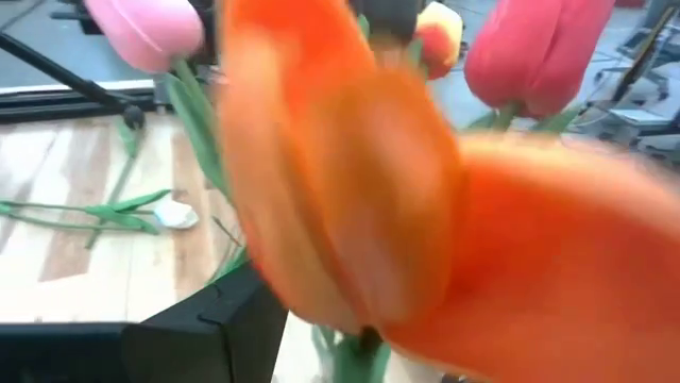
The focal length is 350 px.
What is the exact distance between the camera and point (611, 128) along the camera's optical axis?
2709mm

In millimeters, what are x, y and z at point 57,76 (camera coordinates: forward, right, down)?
(588, -487, -202)

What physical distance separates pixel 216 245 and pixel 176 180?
15.5 cm

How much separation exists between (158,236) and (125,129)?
0.303 metres

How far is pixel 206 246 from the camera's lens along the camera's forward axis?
41.8cm

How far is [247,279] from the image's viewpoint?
7.8 centimetres

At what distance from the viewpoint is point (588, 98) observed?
3.075 m

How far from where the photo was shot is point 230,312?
62 mm

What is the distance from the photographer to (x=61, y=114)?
0.624m

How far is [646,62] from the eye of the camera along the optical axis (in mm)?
2867

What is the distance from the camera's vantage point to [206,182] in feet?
1.689

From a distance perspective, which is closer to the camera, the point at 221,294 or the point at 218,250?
the point at 221,294

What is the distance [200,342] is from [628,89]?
4.048 m

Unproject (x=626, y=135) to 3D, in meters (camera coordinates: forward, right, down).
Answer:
(2.645, 2.211, -0.446)

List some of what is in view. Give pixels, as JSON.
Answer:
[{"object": "orange tulip", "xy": [351, 181]}]

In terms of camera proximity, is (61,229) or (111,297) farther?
(61,229)

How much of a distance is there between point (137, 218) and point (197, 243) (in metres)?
0.089

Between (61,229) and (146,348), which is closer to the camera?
(146,348)
